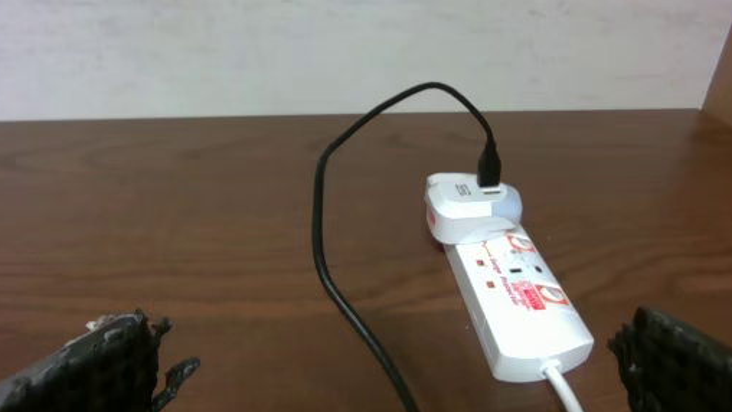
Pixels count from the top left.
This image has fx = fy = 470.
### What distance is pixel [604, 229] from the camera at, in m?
~0.403m

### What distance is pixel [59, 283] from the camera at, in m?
~0.344m

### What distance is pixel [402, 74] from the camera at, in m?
~0.590m

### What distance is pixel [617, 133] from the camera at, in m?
~0.572m

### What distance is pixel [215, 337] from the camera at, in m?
~0.303m

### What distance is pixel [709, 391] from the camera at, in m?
~0.067m

